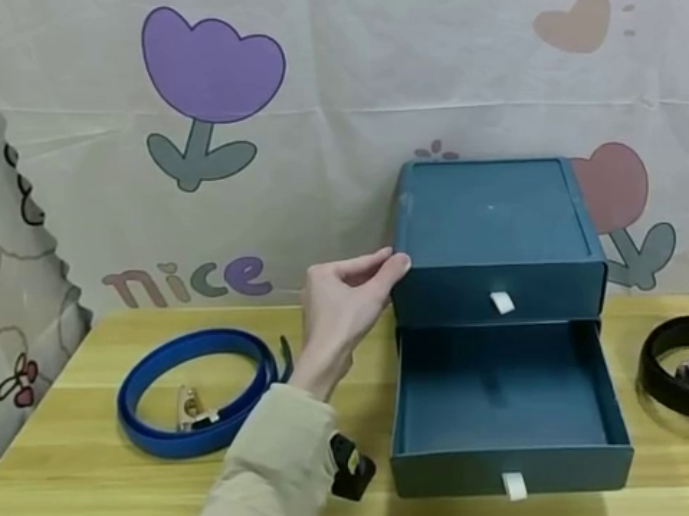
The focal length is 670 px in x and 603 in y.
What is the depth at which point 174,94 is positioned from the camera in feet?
2.324

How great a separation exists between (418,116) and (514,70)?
11.8cm

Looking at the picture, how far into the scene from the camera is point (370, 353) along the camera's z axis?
30.07 inches

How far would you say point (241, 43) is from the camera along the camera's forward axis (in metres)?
0.662

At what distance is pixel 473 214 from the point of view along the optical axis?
629 millimetres

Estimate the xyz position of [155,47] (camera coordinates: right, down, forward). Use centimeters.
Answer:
(-18.8, -23.5, 67.6)

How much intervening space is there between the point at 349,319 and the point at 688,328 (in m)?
0.420

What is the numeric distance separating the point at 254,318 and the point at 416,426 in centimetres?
30.2

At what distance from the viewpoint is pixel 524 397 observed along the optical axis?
61.9cm

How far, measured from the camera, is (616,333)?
0.779 m

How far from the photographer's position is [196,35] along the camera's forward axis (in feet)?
2.172

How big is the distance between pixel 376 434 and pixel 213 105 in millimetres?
405

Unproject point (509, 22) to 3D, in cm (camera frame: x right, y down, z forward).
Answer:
(16.4, -26.3, 62.8)

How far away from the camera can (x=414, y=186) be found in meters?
0.694

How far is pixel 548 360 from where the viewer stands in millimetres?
645

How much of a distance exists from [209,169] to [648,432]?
0.555 meters

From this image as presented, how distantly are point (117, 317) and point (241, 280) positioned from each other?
0.562 feet

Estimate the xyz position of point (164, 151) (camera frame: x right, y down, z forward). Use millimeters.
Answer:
(-195, -132, 756)
